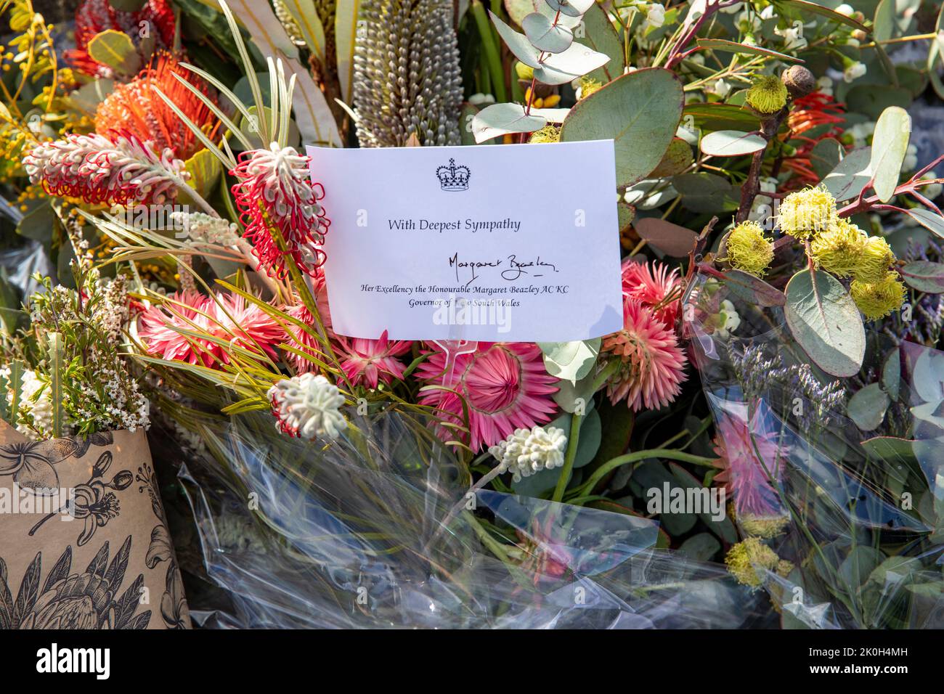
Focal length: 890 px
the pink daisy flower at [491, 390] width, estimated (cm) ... 6.7
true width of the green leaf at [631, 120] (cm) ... 6.2
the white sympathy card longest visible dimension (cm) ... 14.1
